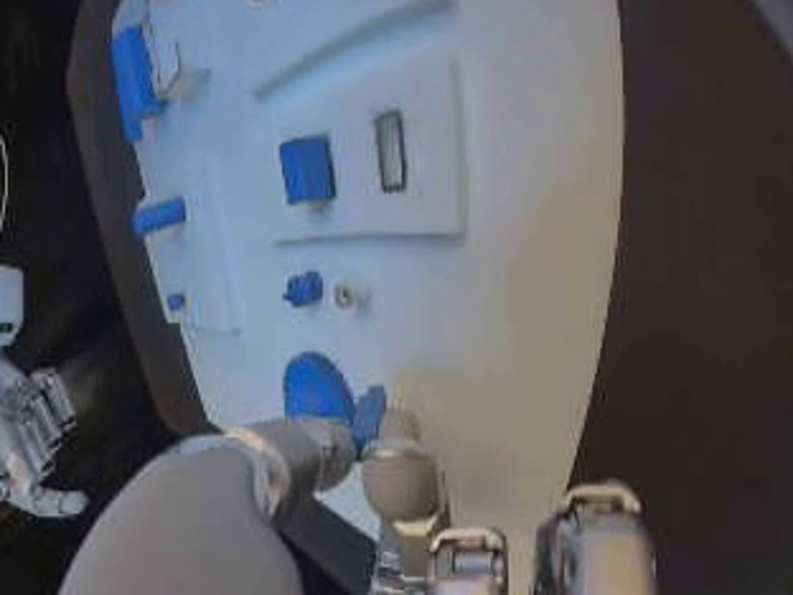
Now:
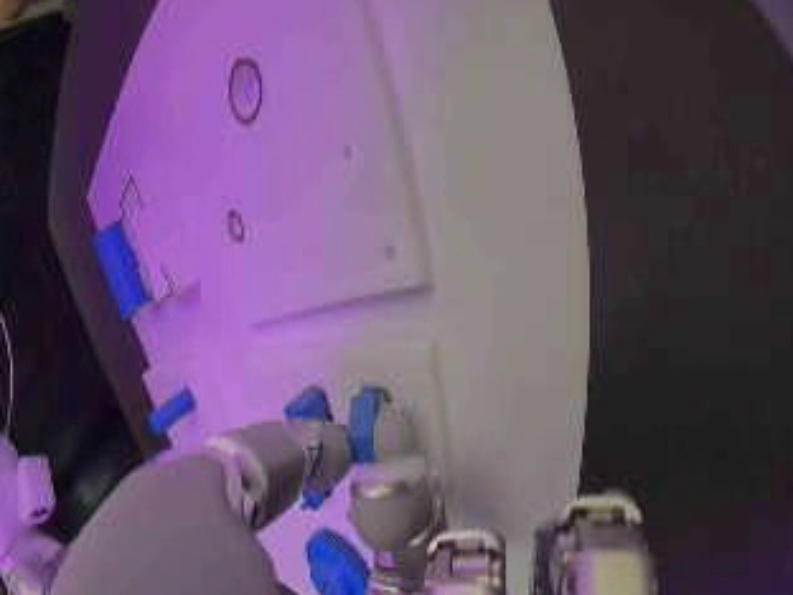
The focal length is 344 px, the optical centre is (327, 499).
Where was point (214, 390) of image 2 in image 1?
[208, 200]
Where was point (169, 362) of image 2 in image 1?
[165, 178]
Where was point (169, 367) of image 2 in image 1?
[164, 184]
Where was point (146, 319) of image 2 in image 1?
[149, 138]
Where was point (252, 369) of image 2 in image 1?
[252, 148]
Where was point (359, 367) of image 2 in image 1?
[372, 99]
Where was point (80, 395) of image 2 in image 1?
[71, 249]
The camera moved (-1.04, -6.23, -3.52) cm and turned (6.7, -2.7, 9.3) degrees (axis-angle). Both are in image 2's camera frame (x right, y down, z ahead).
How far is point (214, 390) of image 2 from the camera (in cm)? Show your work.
Match in image 1: (208, 200)
Lens distortion: too large to triangulate
Depth: about 24.2 cm
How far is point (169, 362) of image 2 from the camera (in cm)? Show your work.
Match in image 1: (165, 178)
Lens distortion: too large to triangulate
Depth: about 28.1 cm
